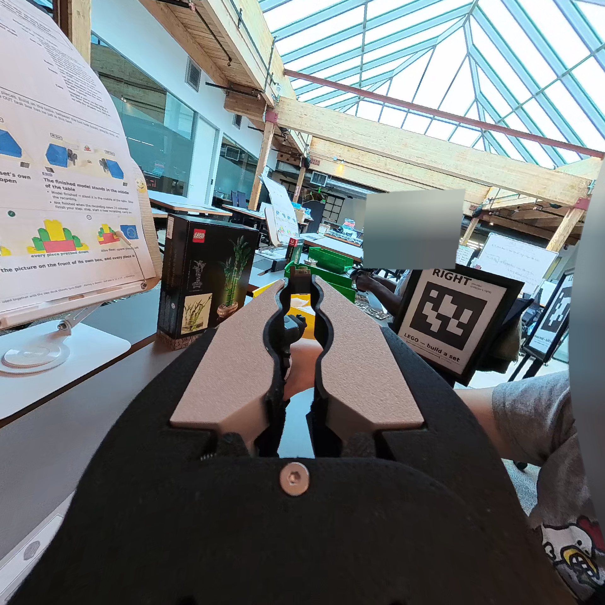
> The surface at (339, 316) is how far from the camera, in meters? Return JSON.
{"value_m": 0.10}
> From where the camera stands, is the surface at (16, 397) or the surface at (571, 40) closer? Return JSON.
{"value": "surface at (16, 397)"}
> Let me check the distance from the surface at (571, 40) to the surface at (504, 5). Report lengths in meters. Return JSON.
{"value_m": 1.19}
> I'd like to know the distance between the surface at (46, 440) and the surface at (340, 245). Report lengths in meters. Return JSON.
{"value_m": 2.37}
> closest to cam between the surface at (306, 3) and the surface at (46, 440)? Return JSON.
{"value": "surface at (46, 440)"}
> Guess how far the surface at (340, 245) is from the lens. Report lengths in meters. Return JSON.
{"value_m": 2.46}
> Kindly provide the distance between the surface at (339, 316) and the surface at (16, 397). Report lengths in meters. Return JSON.
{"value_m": 0.47}
> What's the camera depth reading for the surface at (504, 5), in meters? Return JSON.
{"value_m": 4.07}
